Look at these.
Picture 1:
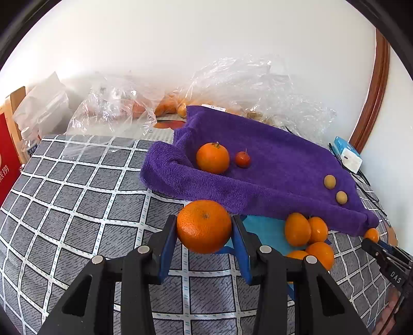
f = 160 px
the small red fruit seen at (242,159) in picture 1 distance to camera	21.9 cm
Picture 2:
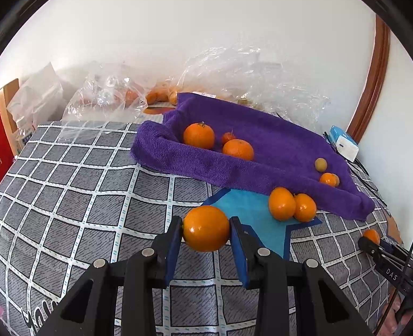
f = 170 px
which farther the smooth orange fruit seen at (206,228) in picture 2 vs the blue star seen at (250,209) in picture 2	the blue star
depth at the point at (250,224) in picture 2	15.7 cm
